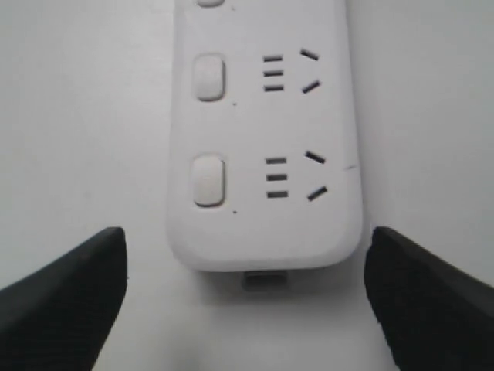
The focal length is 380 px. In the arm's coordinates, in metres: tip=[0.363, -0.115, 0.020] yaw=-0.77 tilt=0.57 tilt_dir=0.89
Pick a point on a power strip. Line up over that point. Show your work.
Power strip: at (265, 193)
Where the gripper would land: (252, 268)
Error right in the picture ≈ 0.005 m
Error up in the picture ≈ 0.025 m
Picture right, in the arm's axes = (cos(yaw), sin(yaw)) = (cos(-0.77), sin(-0.77)) = (0.718, -0.696)
Picture up, in the arm's axes = (-sin(yaw), cos(yaw)) = (0.696, 0.718)
Move = error right * picture right + error up * picture up = 0.005 * (0.718, -0.696) + 0.025 * (0.696, 0.718) = (0.021, 0.014) m
Target = tip + move = (0.363, -0.115) + (0.021, 0.014) = (0.384, -0.101) m
Distance to move = sqrt(0.021^2 + 0.014^2) = 0.025 m
Lined up to begin with (within 0.02 m)? 0.025 >= 0.02, so no
